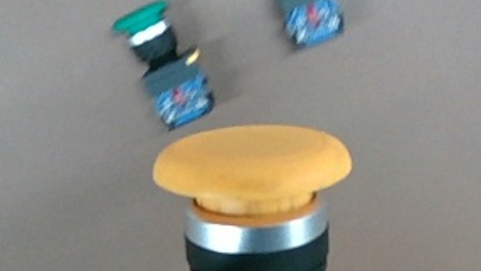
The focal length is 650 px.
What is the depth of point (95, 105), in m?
0.452
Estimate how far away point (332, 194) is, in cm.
48.0
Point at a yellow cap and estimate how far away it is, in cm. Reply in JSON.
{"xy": [254, 170], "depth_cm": 13.2}
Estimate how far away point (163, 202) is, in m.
0.476
